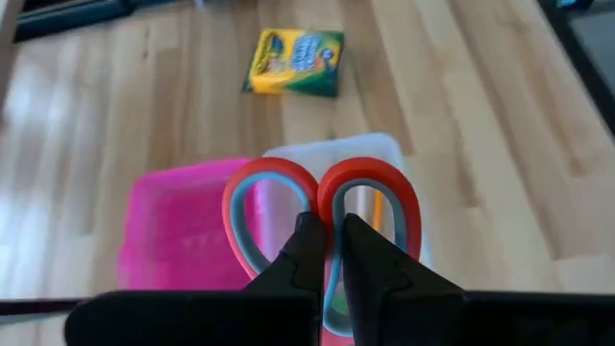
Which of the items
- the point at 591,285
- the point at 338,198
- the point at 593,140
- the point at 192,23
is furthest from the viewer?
the point at 192,23

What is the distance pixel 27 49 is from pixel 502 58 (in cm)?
65.5

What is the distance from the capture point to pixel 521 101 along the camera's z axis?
0.322m

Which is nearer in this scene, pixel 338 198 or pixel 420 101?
pixel 338 198

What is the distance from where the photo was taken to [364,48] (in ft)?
1.232

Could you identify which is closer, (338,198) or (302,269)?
(302,269)

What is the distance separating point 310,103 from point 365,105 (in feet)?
0.204

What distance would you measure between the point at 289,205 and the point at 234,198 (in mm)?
202

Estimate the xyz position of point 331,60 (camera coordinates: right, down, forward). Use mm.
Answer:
(23, -127, 339)

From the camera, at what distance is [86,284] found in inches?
12.51

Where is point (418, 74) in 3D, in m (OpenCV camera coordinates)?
(0.123, -0.116, 0.352)

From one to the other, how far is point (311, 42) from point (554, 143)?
271mm

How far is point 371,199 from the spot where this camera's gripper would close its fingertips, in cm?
20.2

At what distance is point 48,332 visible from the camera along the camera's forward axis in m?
0.306

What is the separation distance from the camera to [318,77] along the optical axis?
0.337 meters

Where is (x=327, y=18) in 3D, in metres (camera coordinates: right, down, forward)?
(0.022, -0.204, 0.402)

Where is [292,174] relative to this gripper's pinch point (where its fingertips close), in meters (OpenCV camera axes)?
(-0.016, -0.020, -0.003)

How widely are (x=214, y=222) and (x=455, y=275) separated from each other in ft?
0.766

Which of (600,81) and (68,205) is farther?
(68,205)

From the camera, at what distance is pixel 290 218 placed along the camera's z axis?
30.8 centimetres

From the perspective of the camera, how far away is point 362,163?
0.103 m

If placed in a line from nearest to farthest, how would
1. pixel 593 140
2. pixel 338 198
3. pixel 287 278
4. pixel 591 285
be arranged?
pixel 287 278, pixel 338 198, pixel 591 285, pixel 593 140

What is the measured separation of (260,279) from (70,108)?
0.477 metres

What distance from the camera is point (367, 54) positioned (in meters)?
0.372

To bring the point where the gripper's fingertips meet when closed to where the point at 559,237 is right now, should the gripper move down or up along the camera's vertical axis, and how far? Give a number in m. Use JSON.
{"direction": "down", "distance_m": 0.035}

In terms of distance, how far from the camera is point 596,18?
345 mm

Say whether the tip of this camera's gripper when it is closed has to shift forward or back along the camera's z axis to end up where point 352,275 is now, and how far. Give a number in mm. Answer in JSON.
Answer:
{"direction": "back", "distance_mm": 27}
